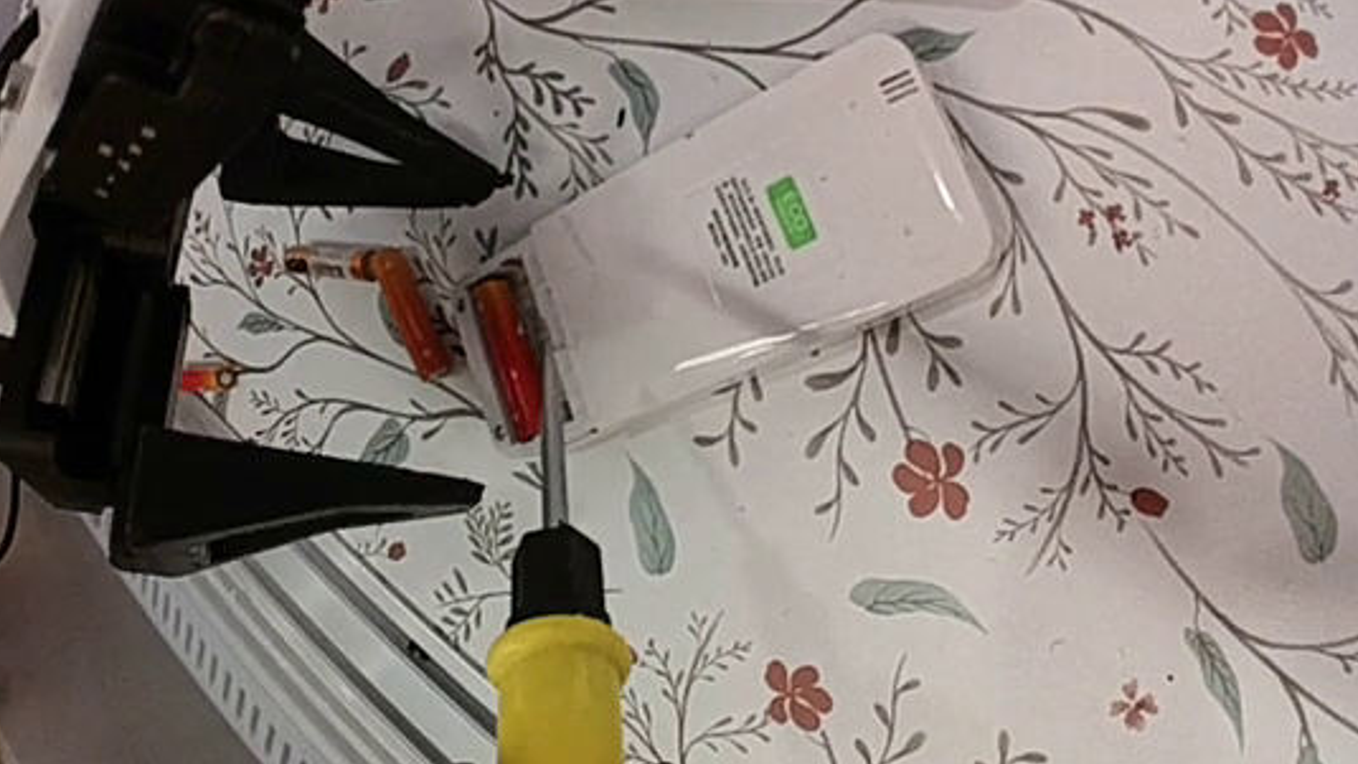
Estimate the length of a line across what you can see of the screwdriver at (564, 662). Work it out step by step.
Physical size ≈ 1.8 cm
Endpoints: (488, 662), (630, 662)
Size in the image = 630 − 488 = 142 px
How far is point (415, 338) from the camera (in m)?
0.25
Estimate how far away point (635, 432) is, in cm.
21.9
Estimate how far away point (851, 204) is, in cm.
16.7
